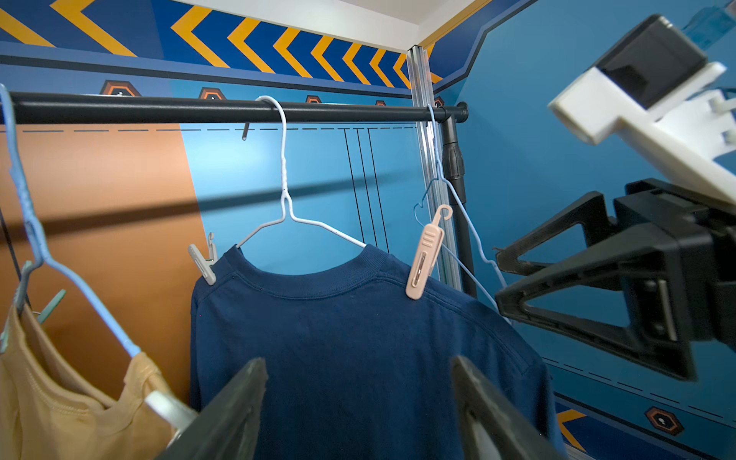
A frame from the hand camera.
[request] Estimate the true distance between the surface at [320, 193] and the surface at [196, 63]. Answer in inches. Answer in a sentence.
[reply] In the real scene, the surface at [320, 193] and the surface at [196, 63] are separated by 11.7 inches, point to point.
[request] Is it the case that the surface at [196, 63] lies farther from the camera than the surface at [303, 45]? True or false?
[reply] false
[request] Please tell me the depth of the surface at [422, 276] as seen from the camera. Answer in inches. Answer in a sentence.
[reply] By my estimate, the surface at [422, 276] is 8.1 inches from the camera.
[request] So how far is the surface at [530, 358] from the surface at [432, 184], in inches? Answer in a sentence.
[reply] The 3D distance between the surface at [530, 358] and the surface at [432, 184] comes to 24.1 inches.
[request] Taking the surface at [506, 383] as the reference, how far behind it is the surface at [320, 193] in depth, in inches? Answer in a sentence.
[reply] The distance from the camera to the surface at [320, 193] exceeds that to the surface at [506, 383] by 15.3 inches.
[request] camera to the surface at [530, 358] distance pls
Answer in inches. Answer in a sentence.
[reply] Measured from the camera, the surface at [530, 358] is 6.9 inches away.
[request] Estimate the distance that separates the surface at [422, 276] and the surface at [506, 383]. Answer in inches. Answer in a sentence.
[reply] Between the surface at [422, 276] and the surface at [506, 383], the distance is 3.3 inches.
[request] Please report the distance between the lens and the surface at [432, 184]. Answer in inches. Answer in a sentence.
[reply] The camera is separated from the surface at [432, 184] by 29.4 inches.
